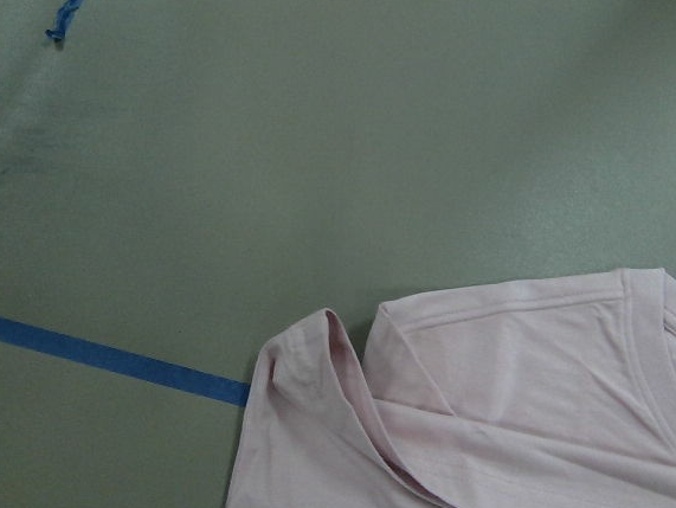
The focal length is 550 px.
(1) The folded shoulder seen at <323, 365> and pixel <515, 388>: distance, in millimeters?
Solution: Approximately 90 millimeters.
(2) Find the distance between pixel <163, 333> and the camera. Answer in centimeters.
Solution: Estimated at 25.2 centimeters.
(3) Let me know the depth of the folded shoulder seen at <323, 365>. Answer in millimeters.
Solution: About 249 millimeters from the camera.
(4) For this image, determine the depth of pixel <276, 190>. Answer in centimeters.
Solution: About 27.8 centimeters from the camera.
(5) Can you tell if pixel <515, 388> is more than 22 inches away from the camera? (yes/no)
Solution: no
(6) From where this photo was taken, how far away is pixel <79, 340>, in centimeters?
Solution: Maybe 24.8 centimeters.
